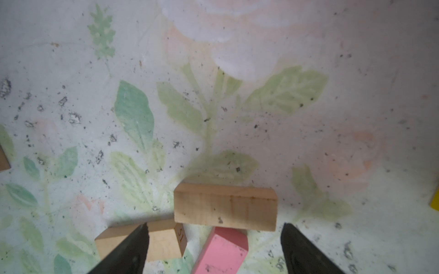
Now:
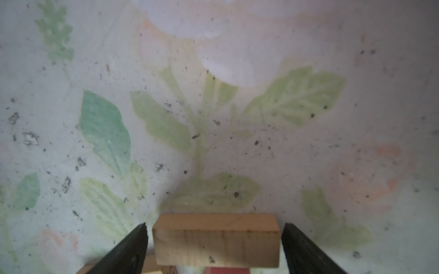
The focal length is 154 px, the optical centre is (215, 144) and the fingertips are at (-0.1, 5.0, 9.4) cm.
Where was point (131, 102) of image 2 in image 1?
[157, 90]
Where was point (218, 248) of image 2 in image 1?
[226, 210]
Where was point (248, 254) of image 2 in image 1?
[250, 217]
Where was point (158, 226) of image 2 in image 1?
[178, 189]
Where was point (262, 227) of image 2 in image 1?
[263, 195]
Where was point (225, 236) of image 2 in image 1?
[233, 200]
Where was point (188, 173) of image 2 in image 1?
[199, 150]
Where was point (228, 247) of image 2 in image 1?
[234, 210]
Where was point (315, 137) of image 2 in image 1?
[303, 123]
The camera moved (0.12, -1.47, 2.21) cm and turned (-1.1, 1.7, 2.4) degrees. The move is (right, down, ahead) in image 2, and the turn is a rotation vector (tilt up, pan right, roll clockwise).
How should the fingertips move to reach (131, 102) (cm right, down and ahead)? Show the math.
Match in image 1: (157, 90)
Lens distortion: small
Corrected for the turn = (157, 90) rotated by (1.1, -1.7, -2.4) degrees = (149, 89)
Parallax in x = 149 - 131 = 18 px
Pixels from centre = 149 - 215 = -66 px
Depth = (focal length × move right - pixels from centre × move ahead) / parallax = (154 × 0.12 - (-66) × 2.21) / 18 = (18.48 - (-145.86)) / 18 = 164.34 / 18 = 9.1 cm
Right of the camera = (x - centre x) × depth / focal length = (131 - 215) × 9.1 / 154 = -5.0 cm
Down from the camera = (y - centre y) × depth / focal length = (102 - 144) × 9.1 / 154 = -2.5 cm
From the fingertips = (right, down, depth) - fingertips = (-5.0, -2.5, 9.1) - (-0.1, 5.0, 9.4) = (-4.9, -7.5, -0.3) cm
Between the fingers? no
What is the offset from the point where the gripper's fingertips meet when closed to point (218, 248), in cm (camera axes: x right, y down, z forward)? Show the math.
Match in image 1: (226, 210)
Lens distortion: small
Corrected for the turn = (226, 210) rotated by (1.1, -1.7, -2.4) degrees = (224, 206)
Parallax in y = 206 - 248 = -42 px
Pixels from centre = 206 - 144 = 62 px
Depth = (focal length × move down - pixels from centre × move ahead) / parallax = (154 × (-1.47) - 62 × 2.21) / (-42) = (-226.38 - 137.02) / (-42) = -363.4 / (-42) = 8.7 cm
Right of the camera ≈ 0.2 cm
Down from the camera ≈ 5.4 cm
From the fingertips = (right, down, depth) - fingertips = (0.2, 5.4, 8.7) - (-0.1, 5.0, 9.4) = (0.3, 0.4, -0.7) cm
Between the fingers? yes
